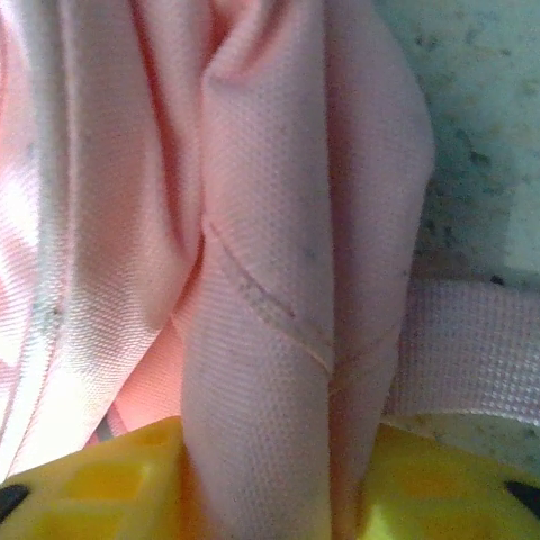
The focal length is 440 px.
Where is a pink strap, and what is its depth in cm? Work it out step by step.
Position in the image: (503, 349)
Opposite edges: (502, 416), (522, 292)
Apparent size = sqrt((522 - 502)^2 + (416 - 292)^2) = 126 px
Physical size ≈ 2.2 cm
Distance = focal length * physical size / apparent size = 440 * 2.2 / 126 = 7.7 cm
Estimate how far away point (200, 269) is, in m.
0.07
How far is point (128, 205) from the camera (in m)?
0.07
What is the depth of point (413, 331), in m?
0.08
